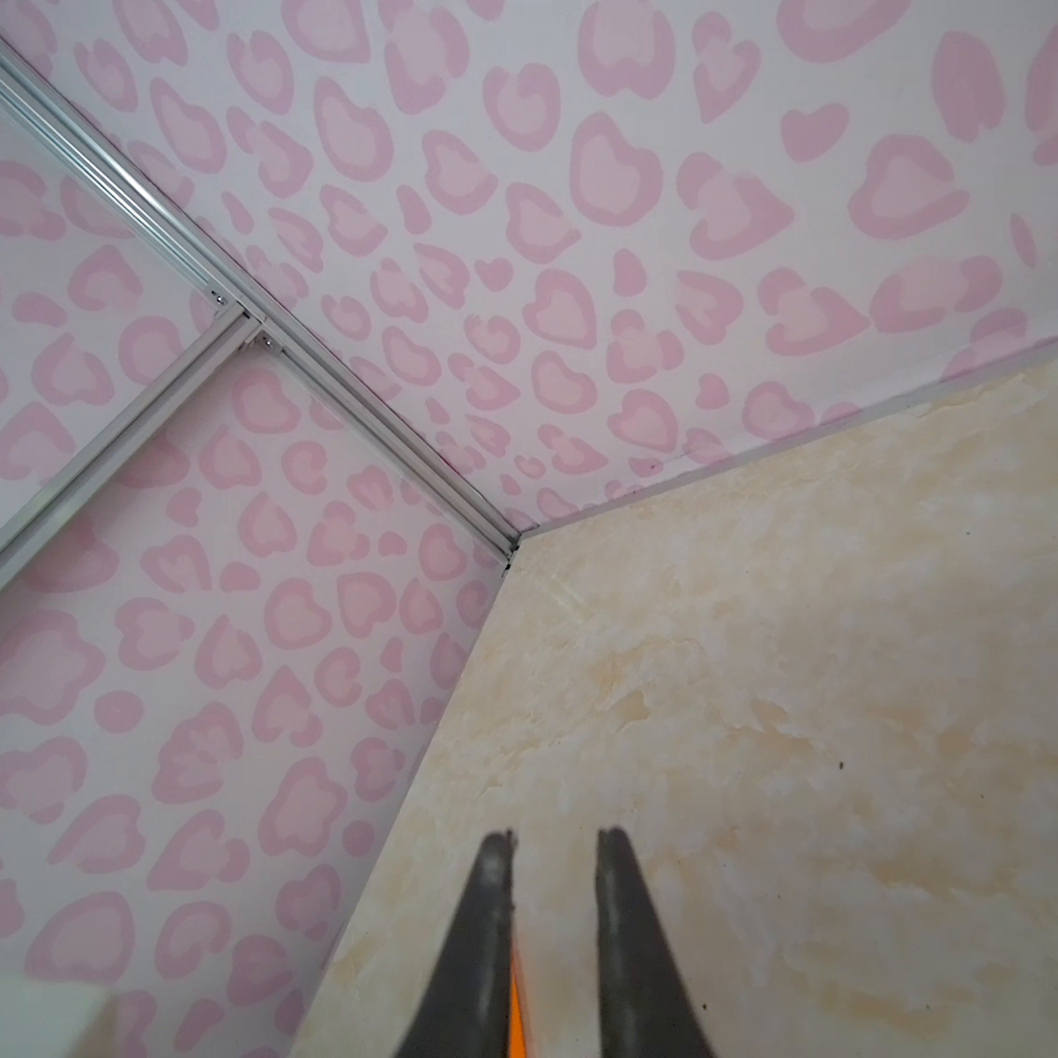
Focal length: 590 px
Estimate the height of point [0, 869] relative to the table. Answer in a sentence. Its height is 247 millimeters.
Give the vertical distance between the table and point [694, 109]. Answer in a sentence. It's 237 millimeters up.
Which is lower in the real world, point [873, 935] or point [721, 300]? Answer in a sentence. Point [873, 935] is lower.
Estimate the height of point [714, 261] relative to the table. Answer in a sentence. Its height is 149 millimeters.
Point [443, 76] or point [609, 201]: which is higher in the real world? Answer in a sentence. Point [443, 76] is higher.
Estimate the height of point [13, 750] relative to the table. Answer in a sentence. Its height is 292 millimeters.
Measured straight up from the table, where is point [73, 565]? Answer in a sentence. Its height is 349 millimeters.
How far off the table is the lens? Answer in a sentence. The camera is at 307 millimeters.
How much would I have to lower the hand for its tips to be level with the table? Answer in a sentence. I'd estimate 237 millimeters.
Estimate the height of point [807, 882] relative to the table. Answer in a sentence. Its height is 0 millimeters.
